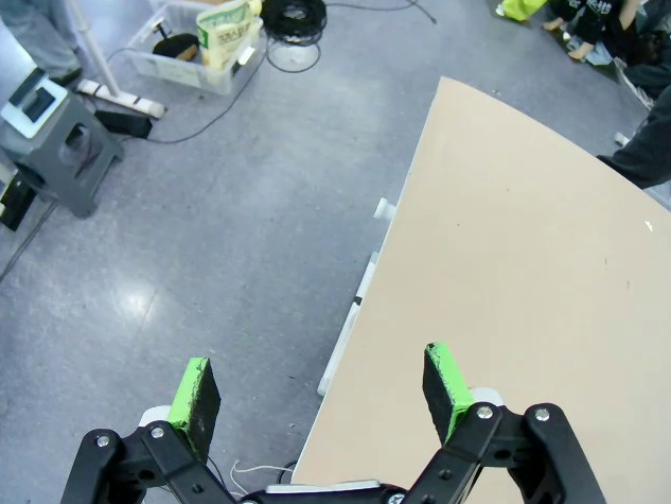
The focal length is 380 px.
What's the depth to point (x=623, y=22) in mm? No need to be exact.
Roughly 1689 mm

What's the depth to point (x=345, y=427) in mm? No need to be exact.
Roughly 353 mm

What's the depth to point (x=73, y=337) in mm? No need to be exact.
Roughly 1230 mm

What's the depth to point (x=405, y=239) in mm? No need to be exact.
Roughly 428 mm

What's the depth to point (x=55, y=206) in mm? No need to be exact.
Roughly 1388 mm

